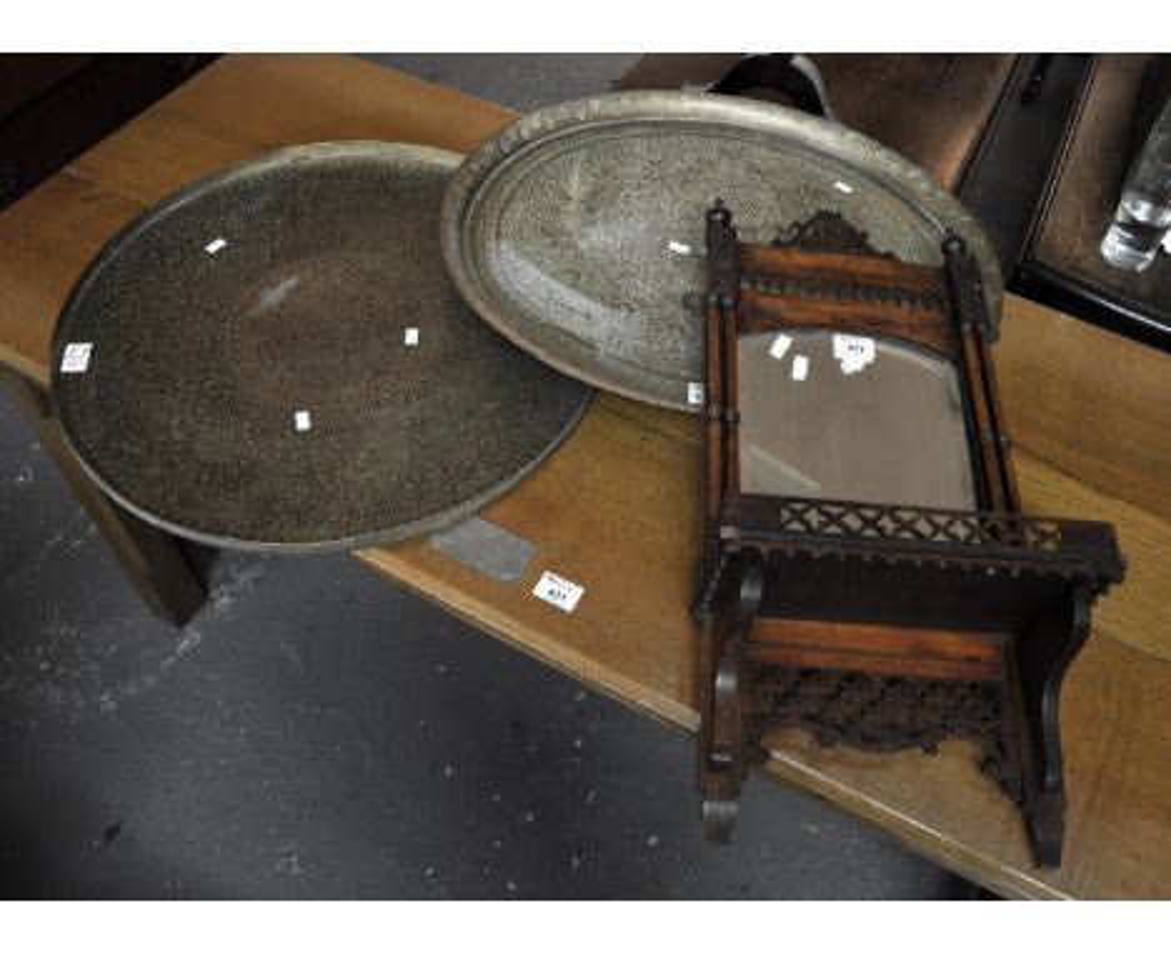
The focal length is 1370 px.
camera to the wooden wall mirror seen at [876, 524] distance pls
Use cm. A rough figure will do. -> 109 centimeters.
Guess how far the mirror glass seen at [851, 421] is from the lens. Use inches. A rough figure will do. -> 49 inches.
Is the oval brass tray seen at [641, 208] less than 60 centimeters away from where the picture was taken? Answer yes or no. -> No.
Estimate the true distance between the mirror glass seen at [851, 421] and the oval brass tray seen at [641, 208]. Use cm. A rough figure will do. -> 36 centimeters.
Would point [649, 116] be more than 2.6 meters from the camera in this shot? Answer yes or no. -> No.
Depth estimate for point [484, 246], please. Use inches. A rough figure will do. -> 55 inches.
